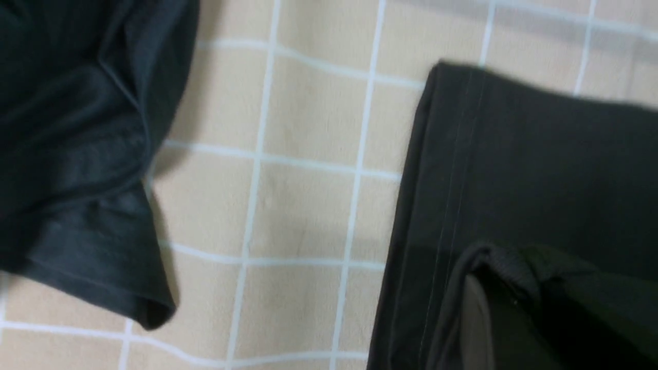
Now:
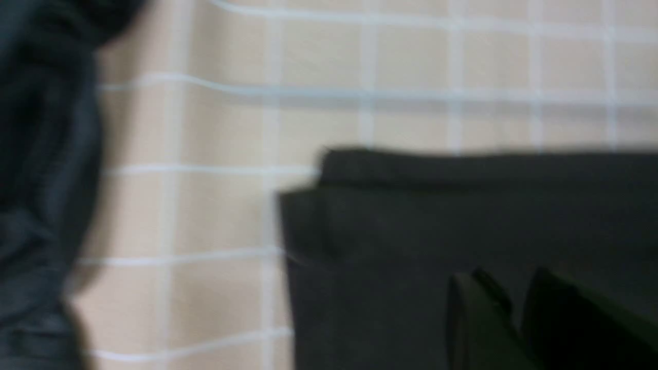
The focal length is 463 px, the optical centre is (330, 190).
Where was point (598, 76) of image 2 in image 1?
out of view
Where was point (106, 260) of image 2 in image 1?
[191, 145]
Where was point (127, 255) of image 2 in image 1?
[215, 142]
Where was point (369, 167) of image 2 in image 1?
[482, 88]
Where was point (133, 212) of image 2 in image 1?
[225, 97]
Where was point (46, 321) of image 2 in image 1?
[122, 200]
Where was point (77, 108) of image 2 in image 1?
out of view
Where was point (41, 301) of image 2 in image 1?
[120, 177]
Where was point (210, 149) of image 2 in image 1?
[314, 40]
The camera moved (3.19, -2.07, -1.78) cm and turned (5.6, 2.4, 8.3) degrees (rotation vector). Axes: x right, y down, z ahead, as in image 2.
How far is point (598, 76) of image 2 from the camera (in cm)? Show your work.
Same point in image 1: out of view, so can't triangulate
Depth by eye ≈ 25.1 cm
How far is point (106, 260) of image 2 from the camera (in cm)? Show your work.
Same point in image 1: (191, 145)
Lens distortion: small
Without the rotation = (191, 145) rotated by (-5.6, -2.4, -8.3) degrees = (168, 212)
Shift in x = 168 - 106 = 62 px
Pixels from centre = 168 - 330 = -162 px
Depth = (focal length * move right - pixels from centre * move ahead) / shift = (463 * 3.19 - (-162) * (-1.78)) / 62 = (1476.97 - 288.36) / 62 = 1188.61 / 62 = 19.2 cm
